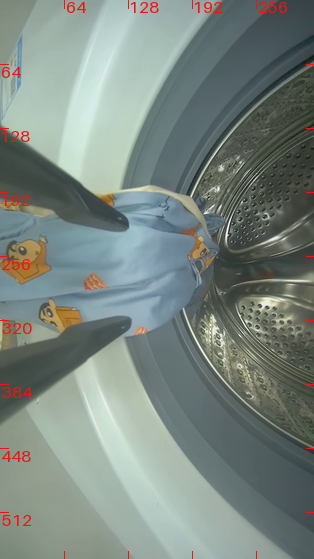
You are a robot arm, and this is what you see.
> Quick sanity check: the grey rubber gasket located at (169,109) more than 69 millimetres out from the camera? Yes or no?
Yes.
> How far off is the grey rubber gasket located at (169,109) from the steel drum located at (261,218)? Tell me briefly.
That's roughly 343 millimetres.
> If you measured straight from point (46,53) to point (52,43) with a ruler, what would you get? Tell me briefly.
approx 15 millimetres
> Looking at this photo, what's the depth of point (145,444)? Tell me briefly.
189 millimetres from the camera.
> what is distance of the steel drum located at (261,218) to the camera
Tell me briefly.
The camera is 425 millimetres from the steel drum located at (261,218).
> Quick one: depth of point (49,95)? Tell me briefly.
Maybe 207 millimetres.
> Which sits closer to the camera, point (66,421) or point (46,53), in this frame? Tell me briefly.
Closer: point (46,53)
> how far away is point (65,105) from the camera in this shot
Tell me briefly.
It's 187 millimetres away.
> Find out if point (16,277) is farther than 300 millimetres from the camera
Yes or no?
No.
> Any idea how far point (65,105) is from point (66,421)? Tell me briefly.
About 349 millimetres.
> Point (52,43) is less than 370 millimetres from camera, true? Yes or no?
Yes.
